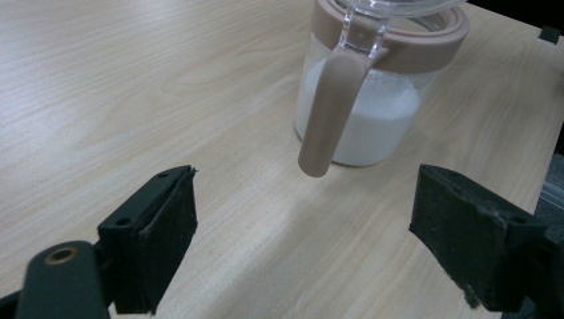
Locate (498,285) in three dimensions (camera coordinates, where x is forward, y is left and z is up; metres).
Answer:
(0.065, -0.049, -0.028)

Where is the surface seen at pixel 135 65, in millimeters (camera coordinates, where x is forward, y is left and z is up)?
(245, 125, 80)

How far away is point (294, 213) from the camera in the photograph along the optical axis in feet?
0.560

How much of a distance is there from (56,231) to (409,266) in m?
0.187

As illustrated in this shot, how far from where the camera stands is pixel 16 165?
6.71 inches

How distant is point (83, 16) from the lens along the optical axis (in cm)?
28.8

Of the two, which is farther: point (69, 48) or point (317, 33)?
point (69, 48)

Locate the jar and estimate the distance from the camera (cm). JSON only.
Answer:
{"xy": [371, 100], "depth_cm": 15.4}

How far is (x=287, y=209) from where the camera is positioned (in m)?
0.172

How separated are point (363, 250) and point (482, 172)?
119mm

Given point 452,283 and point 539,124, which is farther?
point 539,124

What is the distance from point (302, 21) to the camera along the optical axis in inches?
13.03

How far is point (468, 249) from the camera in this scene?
72mm

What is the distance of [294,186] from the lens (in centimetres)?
18.3

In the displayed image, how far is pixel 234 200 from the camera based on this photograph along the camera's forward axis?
0.564 feet

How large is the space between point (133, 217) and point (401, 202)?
0.529ft

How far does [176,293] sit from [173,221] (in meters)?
0.075

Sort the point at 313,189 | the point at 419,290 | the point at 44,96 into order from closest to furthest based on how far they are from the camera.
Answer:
the point at 419,290, the point at 313,189, the point at 44,96
